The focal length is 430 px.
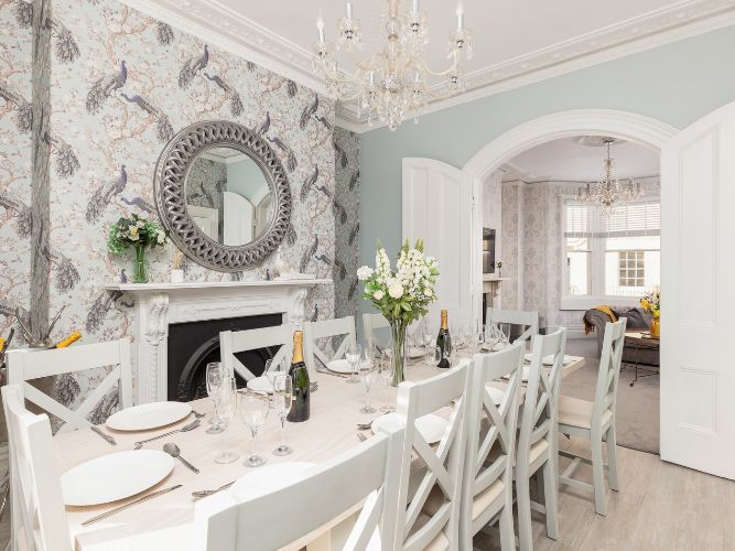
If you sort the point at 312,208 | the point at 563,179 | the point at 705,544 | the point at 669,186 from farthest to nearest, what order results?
the point at 563,179 → the point at 312,208 → the point at 669,186 → the point at 705,544

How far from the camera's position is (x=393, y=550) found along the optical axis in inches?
33.0

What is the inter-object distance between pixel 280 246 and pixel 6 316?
182 cm

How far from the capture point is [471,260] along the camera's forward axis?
12.8ft

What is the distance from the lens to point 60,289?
242cm

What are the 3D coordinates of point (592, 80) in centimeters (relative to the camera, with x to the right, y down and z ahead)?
(173, -149, 329)

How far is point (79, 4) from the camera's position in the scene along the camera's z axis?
2475 mm

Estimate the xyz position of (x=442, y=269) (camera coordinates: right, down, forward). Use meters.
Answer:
(0.71, -0.06, 4.04)

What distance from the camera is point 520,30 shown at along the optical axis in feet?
10.1

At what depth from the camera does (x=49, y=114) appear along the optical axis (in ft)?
7.86

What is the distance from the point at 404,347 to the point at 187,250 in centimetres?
179

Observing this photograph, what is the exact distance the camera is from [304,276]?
3714mm

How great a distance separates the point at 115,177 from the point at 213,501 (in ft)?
8.68

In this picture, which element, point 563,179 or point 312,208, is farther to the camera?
point 563,179

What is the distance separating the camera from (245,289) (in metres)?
3.25

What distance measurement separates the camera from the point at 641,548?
1988mm

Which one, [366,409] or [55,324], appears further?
[55,324]

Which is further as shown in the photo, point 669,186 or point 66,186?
point 669,186

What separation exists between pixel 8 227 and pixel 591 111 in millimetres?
4011

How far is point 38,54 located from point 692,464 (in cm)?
480

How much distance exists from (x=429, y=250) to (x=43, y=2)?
327 centimetres

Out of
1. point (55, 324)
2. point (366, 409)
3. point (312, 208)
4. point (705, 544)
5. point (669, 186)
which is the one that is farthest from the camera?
point (312, 208)

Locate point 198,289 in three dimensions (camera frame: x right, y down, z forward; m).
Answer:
(-1.15, 0.09, 2.93)
